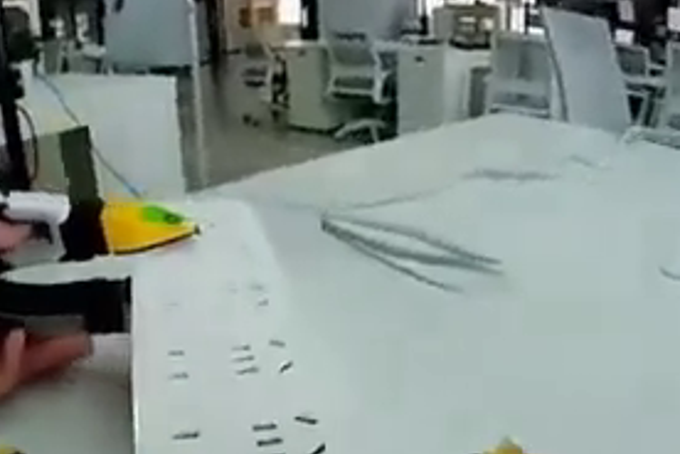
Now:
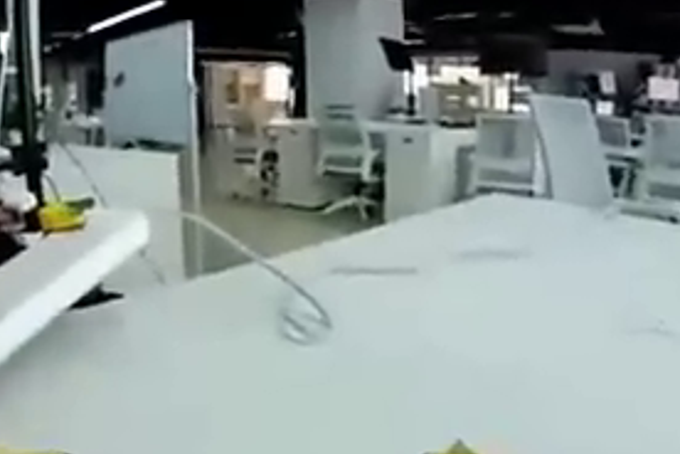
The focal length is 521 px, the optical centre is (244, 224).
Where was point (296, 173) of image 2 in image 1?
[306, 95]
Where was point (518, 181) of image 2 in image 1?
[534, 104]
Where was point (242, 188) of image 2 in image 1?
[253, 111]
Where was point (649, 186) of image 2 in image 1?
[669, 117]
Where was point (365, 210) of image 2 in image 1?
[377, 133]
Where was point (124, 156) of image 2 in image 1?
[119, 81]
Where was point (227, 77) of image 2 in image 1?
[240, 2]
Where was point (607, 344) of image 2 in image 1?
[625, 294]
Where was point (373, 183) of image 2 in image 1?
[385, 105]
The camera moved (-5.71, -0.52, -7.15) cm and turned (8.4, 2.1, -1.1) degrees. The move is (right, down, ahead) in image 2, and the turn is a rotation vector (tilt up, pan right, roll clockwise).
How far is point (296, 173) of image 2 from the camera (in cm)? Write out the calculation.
Match in image 1: (306, 95)
Lens distortion: small
Corrected for the turn = (306, 95) rotated by (-8.4, -2.1, 1.1) degrees = (287, 175)
Parallax in x = 287 − 296 = -9 px, too small to triangulate
Estimated depth ≈ 452.3 cm
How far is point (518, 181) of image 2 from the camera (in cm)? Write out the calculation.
Match in image 1: (534, 104)
Lens distortion: too large to triangulate
Estimated depth ≈ 318.1 cm
